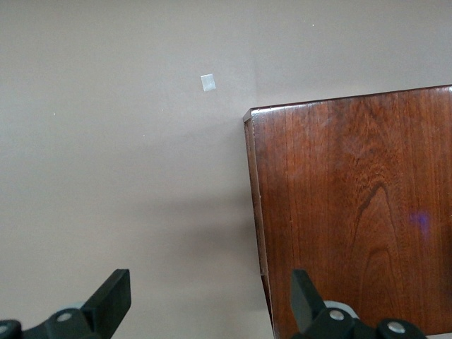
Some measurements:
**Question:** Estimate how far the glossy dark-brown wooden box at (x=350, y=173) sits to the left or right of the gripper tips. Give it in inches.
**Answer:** 7 right

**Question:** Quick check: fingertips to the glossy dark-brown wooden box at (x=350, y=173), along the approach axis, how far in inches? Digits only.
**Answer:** 8

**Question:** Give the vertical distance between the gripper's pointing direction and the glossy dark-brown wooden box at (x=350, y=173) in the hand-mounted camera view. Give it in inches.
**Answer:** 2 up

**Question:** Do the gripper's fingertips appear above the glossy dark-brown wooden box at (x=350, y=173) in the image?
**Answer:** no

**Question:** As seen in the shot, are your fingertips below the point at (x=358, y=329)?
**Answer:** no

